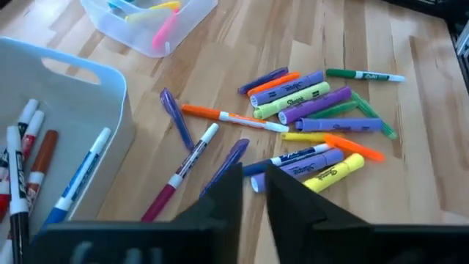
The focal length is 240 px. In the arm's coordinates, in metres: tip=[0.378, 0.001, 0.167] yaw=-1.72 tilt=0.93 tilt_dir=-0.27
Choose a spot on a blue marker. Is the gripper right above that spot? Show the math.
Blue marker: pixel (57, 215)
Going straight down, the gripper lands at: (221, 236)
Gap right in the image ≈ -0.150 m
Gap up in the image ≈ 0.010 m
Image right, in the arm's axes = (cos(yaw), sin(yaw)) = (cos(-1.72), sin(-1.72)) = (-0.149, -0.989)
Image up, in the arm's axes = (-sin(yaw), cos(yaw)) = (0.989, -0.149)
Move = gap right × image right + gap up × image up = -0.150 × (-0.149, -0.989) + 0.010 × (0.989, -0.149) = (0.032, 0.147) m
Goal = tip + move = (0.378, 0.001) + (0.032, 0.147) = (0.410, 0.148) m
Length of the move = √(0.032² + 0.147²) = 0.150 m
Lined up (within 0.02 m)? 0.150 ≥ 0.02, so no
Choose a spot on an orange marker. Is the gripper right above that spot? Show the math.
Orange marker: pixel (335, 141)
Going straight down, the gripper lands at: (221, 236)
Gap right in the image ≈ 0.136 m
Gap up in the image ≈ 0.109 m
Image right, in the arm's axes = (cos(yaw), sin(yaw)) = (cos(-1.72), sin(-1.72)) = (-0.149, -0.989)
Image up, in the arm's axes = (-sin(yaw), cos(yaw)) = (0.989, -0.149)
Move = gap right × image right + gap up × image up = 0.136 × (-0.149, -0.989) + 0.109 × (0.989, -0.149) = (0.088, -0.151) m
Goal = tip + move = (0.378, 0.001) + (0.088, -0.151) = (0.466, -0.150) m
Length of the move = √(0.088² + (-0.151)²) = 0.175 m
Lined up (within 0.02 m)? 0.175 ≥ 0.02, so no
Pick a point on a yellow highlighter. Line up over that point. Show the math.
Yellow highlighter: pixel (339, 171)
Going straight down, the gripper lands at: (221, 236)
Gap right in the image ≈ 0.133 m
Gap up in the image ≈ 0.071 m
Image right, in the arm's axes = (cos(yaw), sin(yaw)) = (cos(-1.72), sin(-1.72)) = (-0.149, -0.989)
Image up, in the arm's axes = (-sin(yaw), cos(yaw)) = (0.989, -0.149)
Move = gap right × image right + gap up × image up = 0.133 × (-0.149, -0.989) + 0.071 × (0.989, -0.149) = (0.050, -0.142) m
Goal = tip + move = (0.378, 0.001) + (0.050, -0.142) = (0.428, -0.141) m
Length of the move = √(0.050² + (-0.142)²) = 0.151 m
Lined up before moving (within 0.02 m)? 0.151 ≥ 0.02, so no
